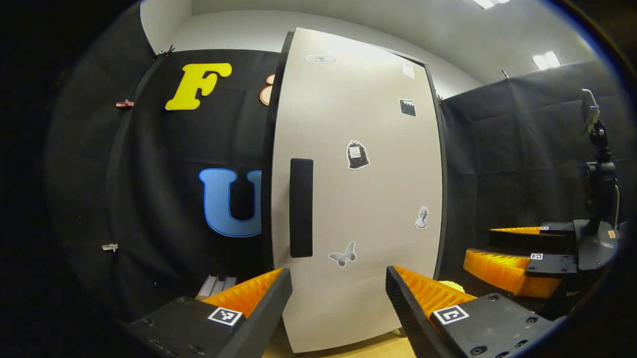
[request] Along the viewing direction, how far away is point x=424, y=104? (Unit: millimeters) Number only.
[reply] 385
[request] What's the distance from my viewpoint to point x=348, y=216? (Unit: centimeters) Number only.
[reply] 30.9
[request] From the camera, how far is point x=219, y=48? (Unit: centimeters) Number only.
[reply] 82.4
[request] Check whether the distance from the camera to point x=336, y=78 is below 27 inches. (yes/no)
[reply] Yes
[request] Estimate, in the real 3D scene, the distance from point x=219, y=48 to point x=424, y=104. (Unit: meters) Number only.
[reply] 1.184
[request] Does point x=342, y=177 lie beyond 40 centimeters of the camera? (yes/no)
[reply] No
